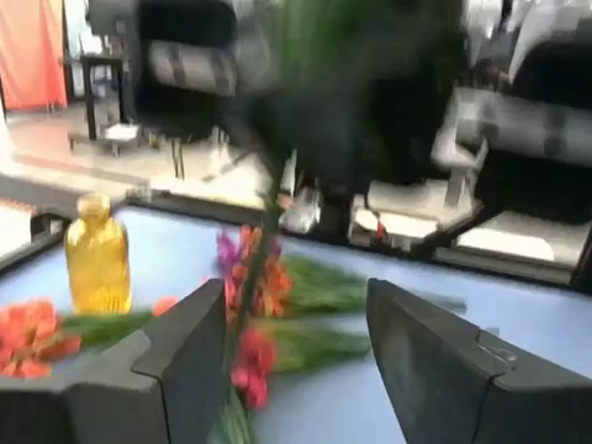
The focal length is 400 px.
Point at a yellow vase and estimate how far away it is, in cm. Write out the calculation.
Position in the image: (98, 241)
Opposite edges: (67, 256), (127, 252)
Size in the image = √((127 − 67)² + (256 − 252)²) = 60 px
Actual size ≈ 5.9 cm
Distance from the camera = focal length × actual size / size in the image = 400 × 5.9 / 60 = 39.3 cm
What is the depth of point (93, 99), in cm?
426.6
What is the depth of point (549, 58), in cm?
12.4
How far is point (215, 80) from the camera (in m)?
0.166
